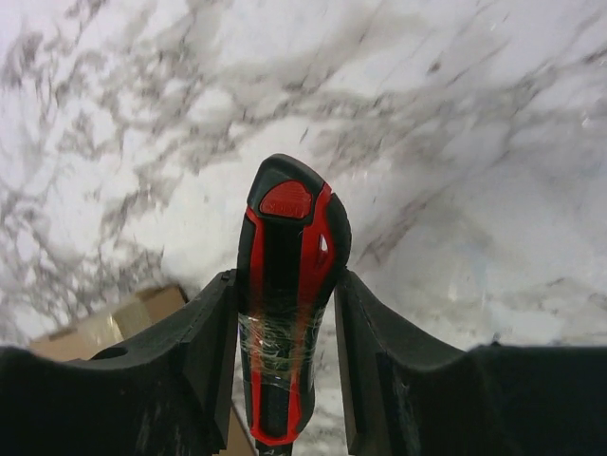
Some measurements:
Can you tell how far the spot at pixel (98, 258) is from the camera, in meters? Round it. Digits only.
0.38

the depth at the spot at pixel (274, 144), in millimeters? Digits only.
241

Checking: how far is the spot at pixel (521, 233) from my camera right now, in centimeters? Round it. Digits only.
18

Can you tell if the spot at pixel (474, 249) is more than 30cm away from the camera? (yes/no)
no

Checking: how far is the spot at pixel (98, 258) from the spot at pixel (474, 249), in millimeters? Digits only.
351

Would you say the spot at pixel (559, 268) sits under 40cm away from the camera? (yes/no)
yes

